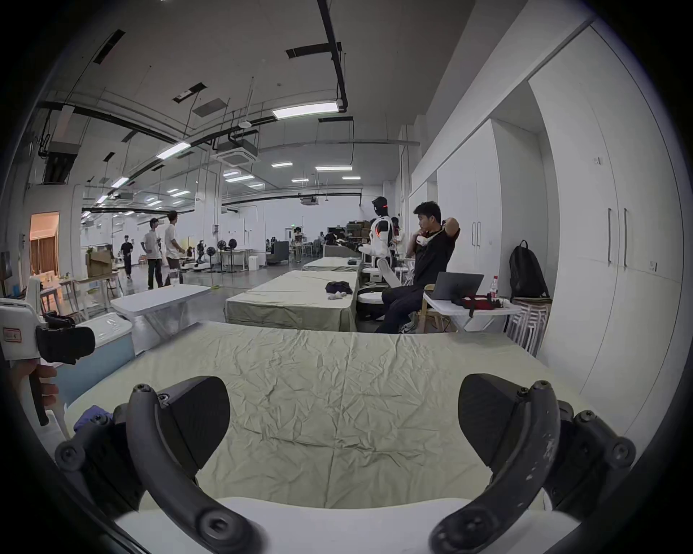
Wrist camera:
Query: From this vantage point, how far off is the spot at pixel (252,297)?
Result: Close to 1.776 m.
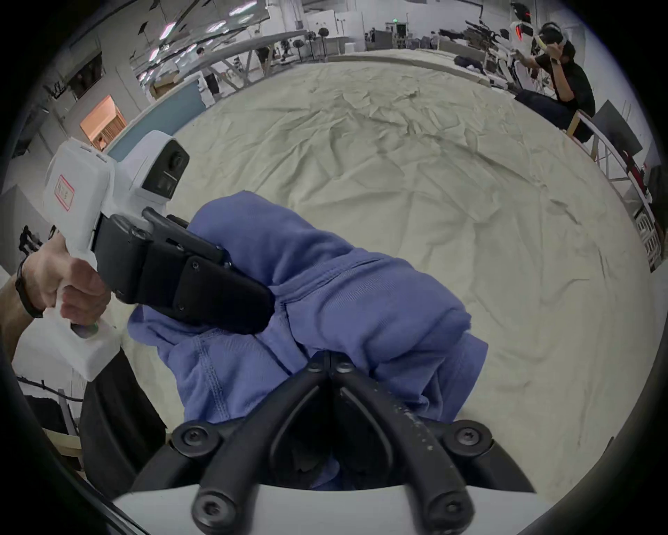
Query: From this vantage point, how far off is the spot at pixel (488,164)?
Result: Close to 0.178 m.
